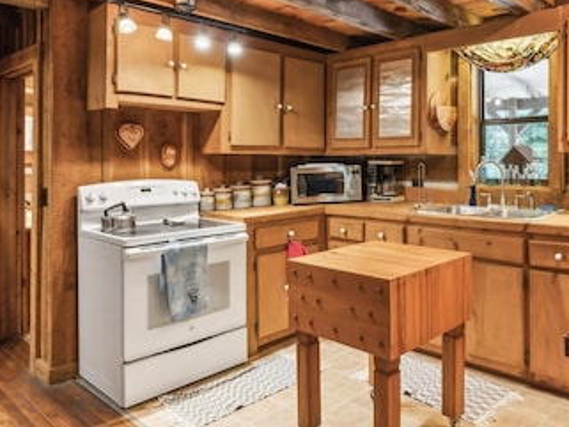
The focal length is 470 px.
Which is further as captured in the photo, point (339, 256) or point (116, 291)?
point (116, 291)

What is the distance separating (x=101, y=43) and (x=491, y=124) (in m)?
2.76

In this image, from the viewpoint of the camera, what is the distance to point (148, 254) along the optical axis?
286 cm

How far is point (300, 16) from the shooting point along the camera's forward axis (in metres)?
3.57

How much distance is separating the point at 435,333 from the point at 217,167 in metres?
2.43

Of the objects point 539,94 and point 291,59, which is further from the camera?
point 291,59

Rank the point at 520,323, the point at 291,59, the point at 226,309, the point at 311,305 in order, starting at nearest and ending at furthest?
1. the point at 311,305
2. the point at 520,323
3. the point at 226,309
4. the point at 291,59

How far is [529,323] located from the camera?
2574mm

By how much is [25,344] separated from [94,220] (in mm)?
1361

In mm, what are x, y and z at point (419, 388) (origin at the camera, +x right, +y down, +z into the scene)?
(822, 1034, 2764)

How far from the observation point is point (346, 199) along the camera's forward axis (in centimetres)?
393

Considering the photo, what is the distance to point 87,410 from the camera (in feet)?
9.73

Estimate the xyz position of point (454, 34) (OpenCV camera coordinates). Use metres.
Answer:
(1.25, -1.32, 3.13)

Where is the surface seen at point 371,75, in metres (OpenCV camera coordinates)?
(0.74, -1.15, 3.71)

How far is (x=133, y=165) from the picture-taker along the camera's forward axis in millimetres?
3553

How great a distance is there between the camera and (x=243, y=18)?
3356mm

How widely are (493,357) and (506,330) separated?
20cm

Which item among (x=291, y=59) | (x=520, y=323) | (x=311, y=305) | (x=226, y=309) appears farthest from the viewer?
(x=291, y=59)

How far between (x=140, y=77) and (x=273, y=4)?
1024 mm

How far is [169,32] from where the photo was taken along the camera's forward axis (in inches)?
122

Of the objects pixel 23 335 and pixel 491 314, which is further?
pixel 23 335

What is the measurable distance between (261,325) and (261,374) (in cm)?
38

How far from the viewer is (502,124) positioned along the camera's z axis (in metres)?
3.32
